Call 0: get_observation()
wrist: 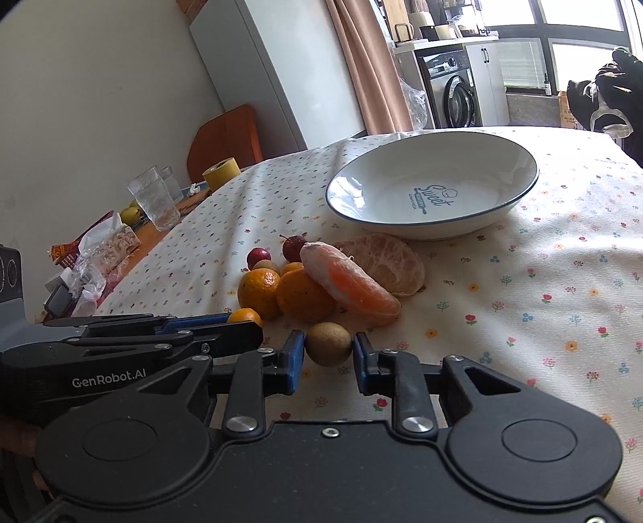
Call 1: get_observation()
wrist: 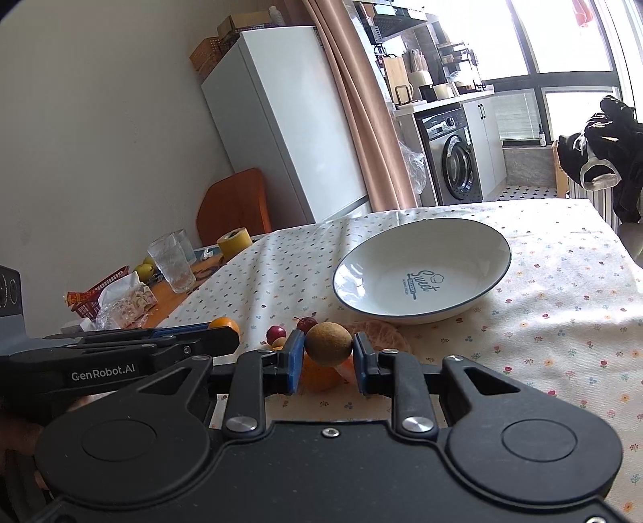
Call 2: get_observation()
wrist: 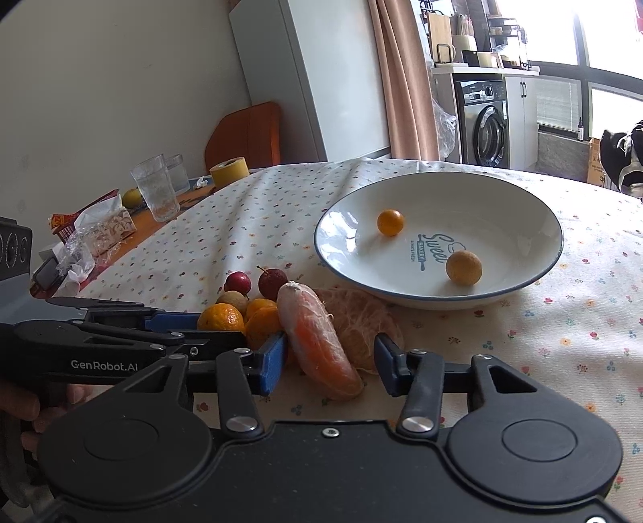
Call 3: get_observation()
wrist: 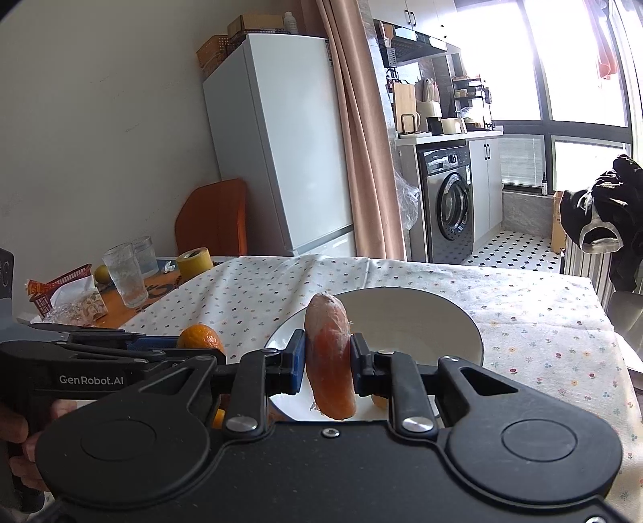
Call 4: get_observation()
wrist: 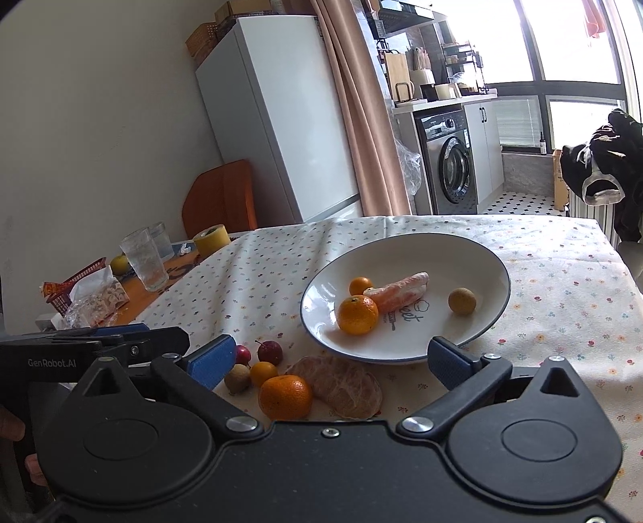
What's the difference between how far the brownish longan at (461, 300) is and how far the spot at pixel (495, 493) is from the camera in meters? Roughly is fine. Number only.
0.22
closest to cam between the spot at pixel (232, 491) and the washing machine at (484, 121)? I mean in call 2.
spot at pixel (232, 491)
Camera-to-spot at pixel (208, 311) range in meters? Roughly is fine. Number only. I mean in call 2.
0.20
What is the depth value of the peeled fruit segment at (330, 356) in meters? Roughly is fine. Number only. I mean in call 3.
0.12
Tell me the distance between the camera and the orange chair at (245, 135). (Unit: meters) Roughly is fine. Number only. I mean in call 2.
1.16
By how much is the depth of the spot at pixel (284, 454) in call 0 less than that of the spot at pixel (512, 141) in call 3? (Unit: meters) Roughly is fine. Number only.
2.10
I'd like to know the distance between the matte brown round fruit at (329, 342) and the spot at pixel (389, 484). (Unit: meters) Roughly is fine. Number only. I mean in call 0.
0.09
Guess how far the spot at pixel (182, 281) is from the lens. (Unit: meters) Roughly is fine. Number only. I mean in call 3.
0.62
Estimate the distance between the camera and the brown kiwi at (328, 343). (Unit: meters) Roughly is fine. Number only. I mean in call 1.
0.13
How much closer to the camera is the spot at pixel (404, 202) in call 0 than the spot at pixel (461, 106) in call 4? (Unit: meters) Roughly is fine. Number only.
1.42
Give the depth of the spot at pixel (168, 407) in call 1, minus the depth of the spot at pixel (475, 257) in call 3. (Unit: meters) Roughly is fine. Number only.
-1.98
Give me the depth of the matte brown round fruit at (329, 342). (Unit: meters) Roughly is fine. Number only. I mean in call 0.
0.13
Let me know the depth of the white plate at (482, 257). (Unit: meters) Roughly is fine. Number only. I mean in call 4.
0.29
